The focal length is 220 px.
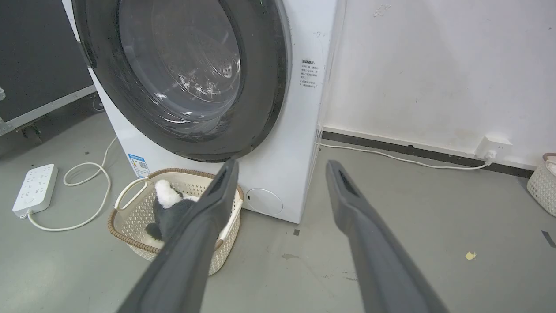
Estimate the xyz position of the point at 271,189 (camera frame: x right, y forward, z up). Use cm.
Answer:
(-1.8, 58.6, -8.8)

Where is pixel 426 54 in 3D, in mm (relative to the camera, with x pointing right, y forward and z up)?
(516, 738, 357)

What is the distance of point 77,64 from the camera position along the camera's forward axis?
100.5cm

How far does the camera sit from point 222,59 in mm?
460

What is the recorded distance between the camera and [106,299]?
496mm

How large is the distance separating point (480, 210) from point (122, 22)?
1188 millimetres

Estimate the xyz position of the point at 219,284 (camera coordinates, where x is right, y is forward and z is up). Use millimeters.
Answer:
(-148, 539, -319)

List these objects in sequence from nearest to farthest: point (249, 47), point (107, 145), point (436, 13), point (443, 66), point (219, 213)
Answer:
1. point (219, 213)
2. point (249, 47)
3. point (436, 13)
4. point (443, 66)
5. point (107, 145)

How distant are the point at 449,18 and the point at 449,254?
0.729m

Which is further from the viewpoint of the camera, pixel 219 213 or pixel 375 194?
pixel 375 194

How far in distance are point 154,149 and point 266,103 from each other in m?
0.437

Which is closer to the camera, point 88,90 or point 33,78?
point 33,78

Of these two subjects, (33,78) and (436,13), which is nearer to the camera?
(436,13)

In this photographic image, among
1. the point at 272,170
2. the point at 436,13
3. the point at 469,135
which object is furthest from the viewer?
the point at 469,135

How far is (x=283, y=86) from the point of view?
14.24 inches

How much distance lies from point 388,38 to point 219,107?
650mm

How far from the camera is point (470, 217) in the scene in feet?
2.348

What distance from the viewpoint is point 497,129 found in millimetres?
807

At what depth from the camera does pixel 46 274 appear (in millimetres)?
530

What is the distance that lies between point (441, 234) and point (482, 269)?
0.126m

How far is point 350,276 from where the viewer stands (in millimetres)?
563

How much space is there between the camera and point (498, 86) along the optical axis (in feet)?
2.389

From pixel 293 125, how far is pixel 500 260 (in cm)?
72.6
